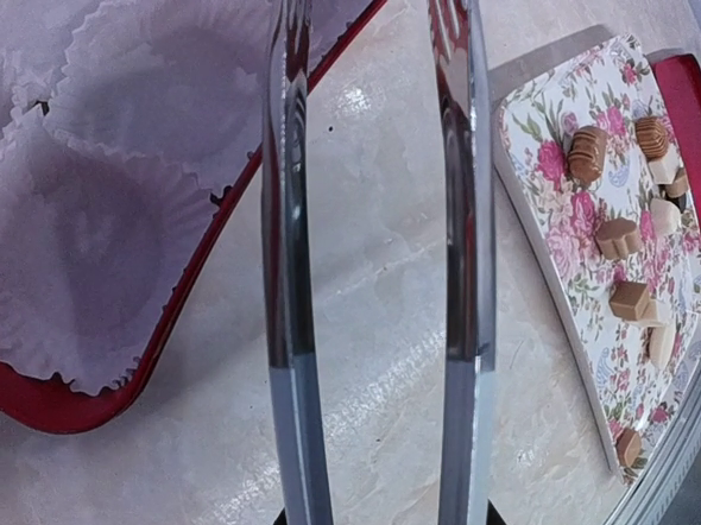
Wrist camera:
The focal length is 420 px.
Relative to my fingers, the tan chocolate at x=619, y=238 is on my right.
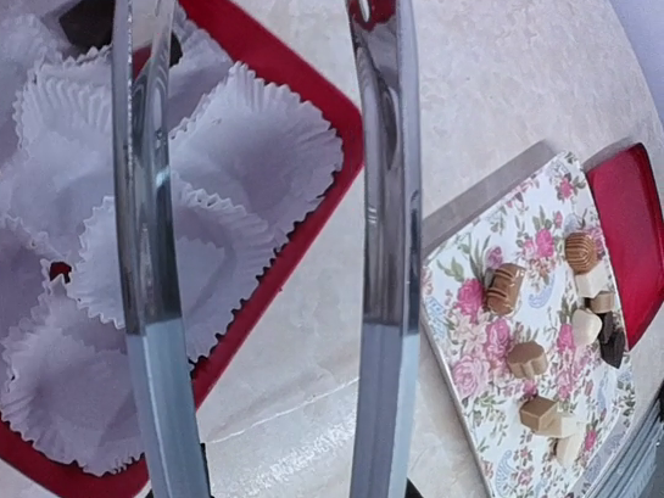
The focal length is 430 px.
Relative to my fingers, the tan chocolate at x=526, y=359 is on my right.
